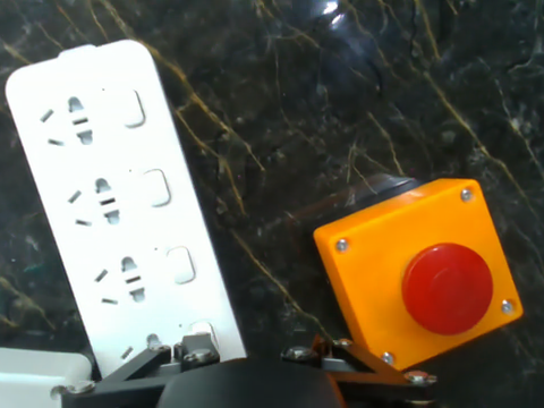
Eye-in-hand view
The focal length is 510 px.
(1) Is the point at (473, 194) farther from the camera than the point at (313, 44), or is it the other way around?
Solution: The point at (313, 44) is further.
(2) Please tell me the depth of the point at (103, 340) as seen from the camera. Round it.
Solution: That's 26 centimeters.
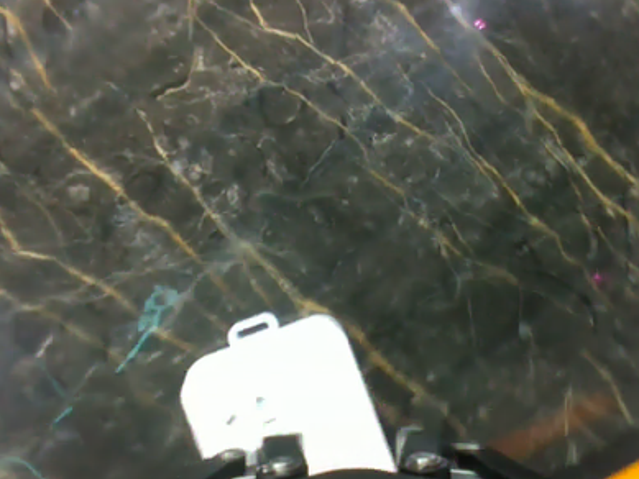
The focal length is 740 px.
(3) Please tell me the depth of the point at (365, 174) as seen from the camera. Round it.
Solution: That's 35 centimeters.
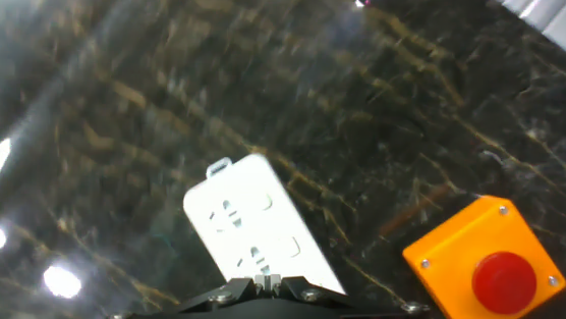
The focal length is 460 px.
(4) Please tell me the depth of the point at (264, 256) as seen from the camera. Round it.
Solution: That's 35 centimeters.
